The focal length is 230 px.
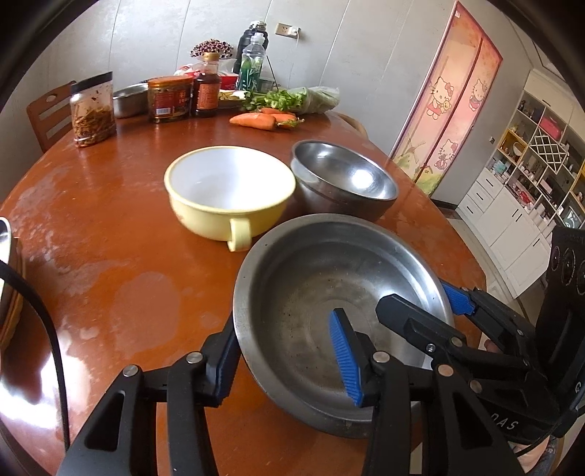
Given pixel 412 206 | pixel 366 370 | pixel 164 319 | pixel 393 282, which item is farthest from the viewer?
pixel 412 206

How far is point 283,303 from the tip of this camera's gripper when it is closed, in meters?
0.018

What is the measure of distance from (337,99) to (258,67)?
0.293m

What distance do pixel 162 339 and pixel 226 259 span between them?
0.274 feet

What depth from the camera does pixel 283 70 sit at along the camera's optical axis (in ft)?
2.969

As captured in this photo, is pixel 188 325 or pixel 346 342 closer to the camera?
pixel 346 342

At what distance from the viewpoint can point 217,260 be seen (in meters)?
0.177

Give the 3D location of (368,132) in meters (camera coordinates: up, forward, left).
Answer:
(0.881, 1.363, -0.560)

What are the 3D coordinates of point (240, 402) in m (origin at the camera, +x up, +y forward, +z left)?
(-0.089, 0.113, 0.030)

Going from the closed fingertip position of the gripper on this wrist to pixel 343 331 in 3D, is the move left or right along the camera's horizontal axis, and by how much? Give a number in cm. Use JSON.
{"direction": "right", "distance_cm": 2.5}

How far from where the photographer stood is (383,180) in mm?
233

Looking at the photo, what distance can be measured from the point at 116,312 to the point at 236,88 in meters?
0.699

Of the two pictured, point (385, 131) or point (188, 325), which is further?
point (385, 131)

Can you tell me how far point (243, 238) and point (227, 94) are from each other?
1.964ft

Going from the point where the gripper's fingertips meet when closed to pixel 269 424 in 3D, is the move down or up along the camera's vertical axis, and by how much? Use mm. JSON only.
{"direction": "down", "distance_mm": 67}

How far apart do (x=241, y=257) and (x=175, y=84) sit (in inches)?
15.98

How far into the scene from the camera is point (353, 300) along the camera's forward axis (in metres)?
0.169

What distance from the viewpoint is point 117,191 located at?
20.0 centimetres

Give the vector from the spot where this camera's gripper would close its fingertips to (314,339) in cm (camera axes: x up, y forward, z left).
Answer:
(-2.2, 1.5, -1.7)

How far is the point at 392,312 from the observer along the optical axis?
0.112 metres

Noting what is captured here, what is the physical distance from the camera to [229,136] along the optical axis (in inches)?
13.65

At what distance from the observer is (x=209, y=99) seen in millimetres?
366

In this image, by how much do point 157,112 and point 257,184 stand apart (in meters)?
0.341

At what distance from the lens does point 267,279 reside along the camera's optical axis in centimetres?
13.5

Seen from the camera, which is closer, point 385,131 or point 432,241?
point 432,241

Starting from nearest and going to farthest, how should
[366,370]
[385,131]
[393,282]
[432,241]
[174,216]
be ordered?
[366,370] < [393,282] < [174,216] < [432,241] < [385,131]

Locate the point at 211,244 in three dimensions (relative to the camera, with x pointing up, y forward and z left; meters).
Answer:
(0.010, 0.186, 0.068)
